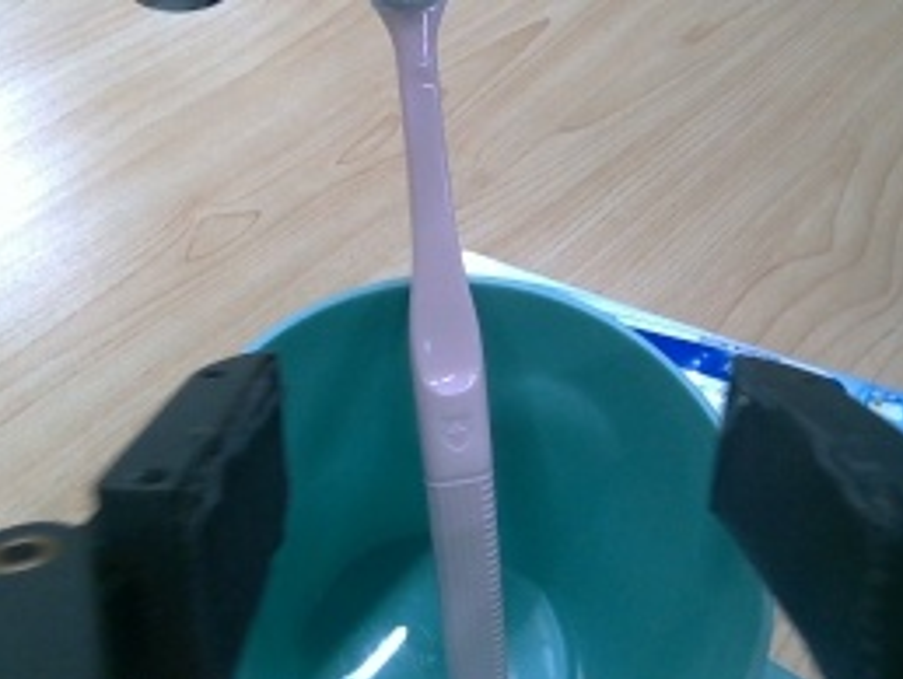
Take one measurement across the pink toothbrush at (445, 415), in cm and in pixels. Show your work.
Actual size ≈ 1.2 cm
Endpoints: (417, 418), (486, 411)
Size in pixels = √((486 - 417)² + (418 - 411)²) = 69 px
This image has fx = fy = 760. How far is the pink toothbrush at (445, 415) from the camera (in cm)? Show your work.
Distance from the camera = focal length × actual size / size in pixels = 760 × 1.2 / 69 = 13.2 cm
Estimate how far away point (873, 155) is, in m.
0.31
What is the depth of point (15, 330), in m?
0.23
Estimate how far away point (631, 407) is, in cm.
13.5
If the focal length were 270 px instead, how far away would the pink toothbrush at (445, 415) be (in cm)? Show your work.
Distance from the camera = focal length × actual size / size in pixels = 270 × 1.2 / 69 = 4.7 cm
